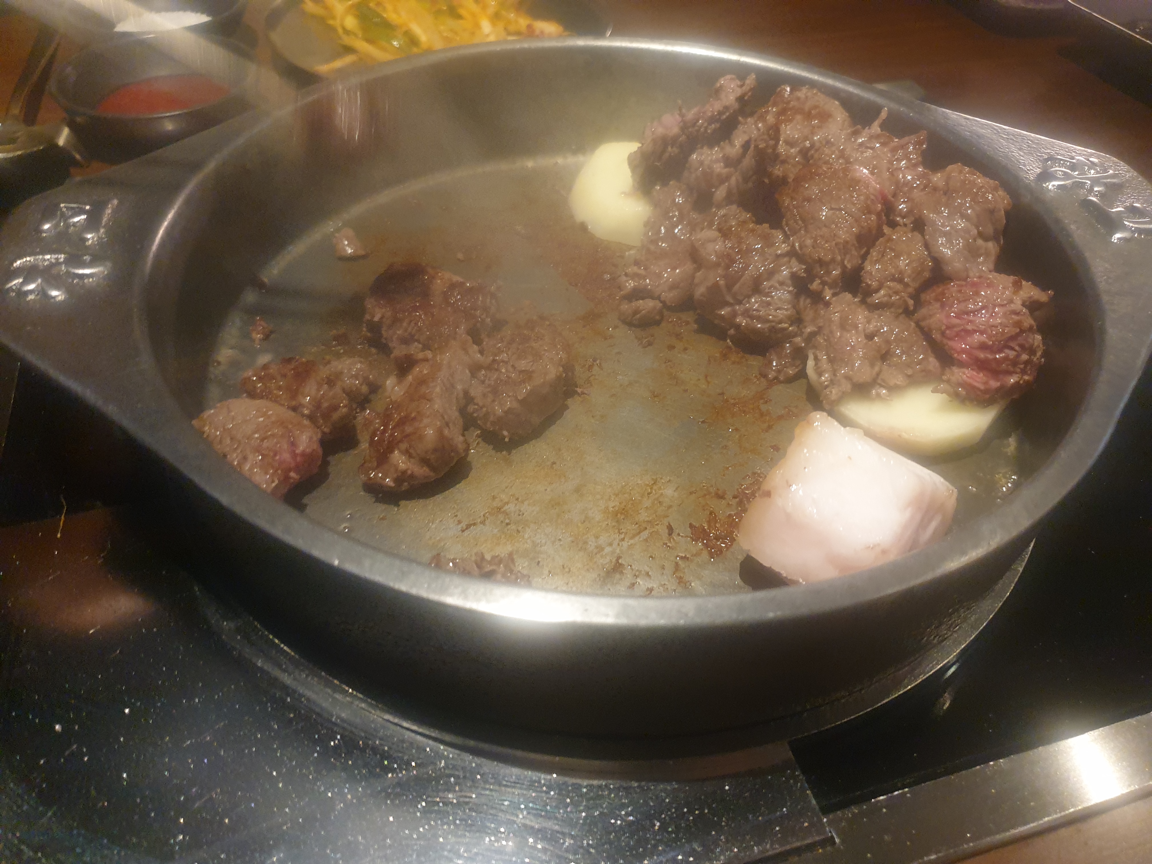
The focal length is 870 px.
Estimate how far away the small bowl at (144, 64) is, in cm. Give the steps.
Endpoints: (82, 146), (231, 85)
Physical size ≈ 8.1 cm
Size in pixels = √((231 - 82)² + (146 - 85)²) = 161 px
Depth = focal length · physical size / size in pixels = 870 · 8.1 / 161 = 43.8 cm
